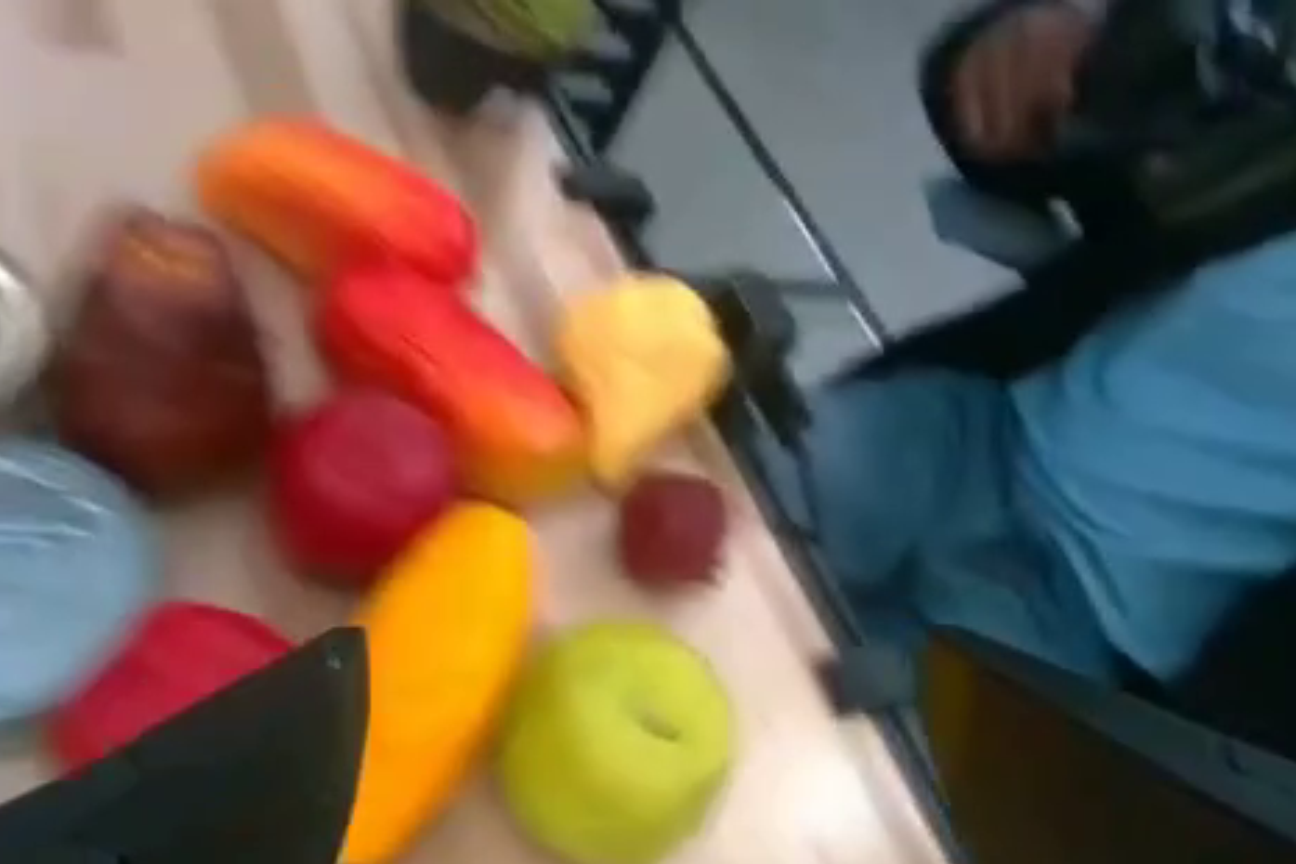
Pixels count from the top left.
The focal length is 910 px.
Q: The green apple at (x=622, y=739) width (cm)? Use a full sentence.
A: The green apple at (x=622, y=739) is approximately 6.7 centimeters in width.
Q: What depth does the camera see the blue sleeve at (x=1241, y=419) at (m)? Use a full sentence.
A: The blue sleeve at (x=1241, y=419) sits 0.598 meters from the camera.
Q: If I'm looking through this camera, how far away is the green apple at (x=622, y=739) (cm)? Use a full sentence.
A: Seen from the camera, the green apple at (x=622, y=739) lies at a depth of 25.5 centimeters.
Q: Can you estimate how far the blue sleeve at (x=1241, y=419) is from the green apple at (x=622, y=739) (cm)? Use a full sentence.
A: In the real scene, the green apple at (x=622, y=739) and the blue sleeve at (x=1241, y=419) are separated by 56.6 centimeters, point to point.
